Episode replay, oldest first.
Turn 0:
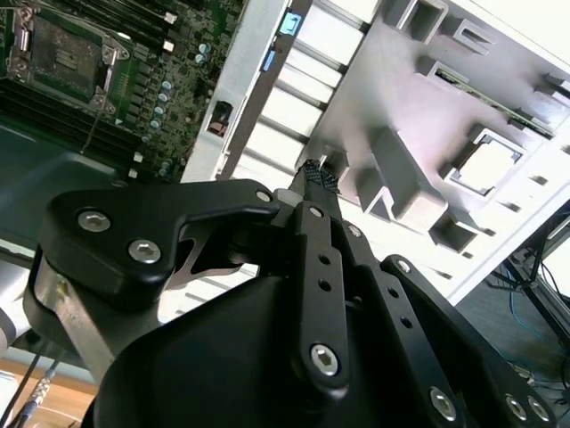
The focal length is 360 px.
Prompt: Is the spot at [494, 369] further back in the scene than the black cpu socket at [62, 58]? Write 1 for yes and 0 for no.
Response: 0

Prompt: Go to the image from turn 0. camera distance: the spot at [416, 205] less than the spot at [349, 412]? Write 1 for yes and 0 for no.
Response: 0

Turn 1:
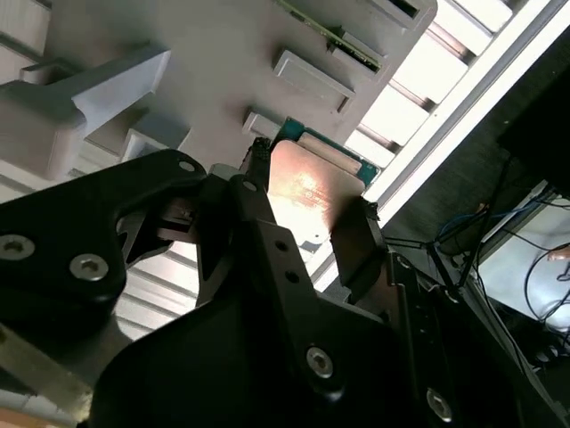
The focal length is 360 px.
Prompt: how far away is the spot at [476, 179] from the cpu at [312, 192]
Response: 127.8 centimetres

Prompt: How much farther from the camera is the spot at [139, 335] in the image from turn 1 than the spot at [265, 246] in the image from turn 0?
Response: 30.0 centimetres

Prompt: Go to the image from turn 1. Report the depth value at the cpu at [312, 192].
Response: 14.6 centimetres

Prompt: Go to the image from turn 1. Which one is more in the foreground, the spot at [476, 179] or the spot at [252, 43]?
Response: the spot at [252, 43]

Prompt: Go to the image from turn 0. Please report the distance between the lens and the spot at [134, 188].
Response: 8.9 centimetres

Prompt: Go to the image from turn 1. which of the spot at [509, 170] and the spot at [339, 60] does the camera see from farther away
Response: the spot at [509, 170]

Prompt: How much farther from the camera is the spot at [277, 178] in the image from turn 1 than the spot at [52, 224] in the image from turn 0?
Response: 6.9 centimetres

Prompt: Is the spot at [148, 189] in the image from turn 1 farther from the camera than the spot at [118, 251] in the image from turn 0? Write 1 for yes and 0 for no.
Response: 1

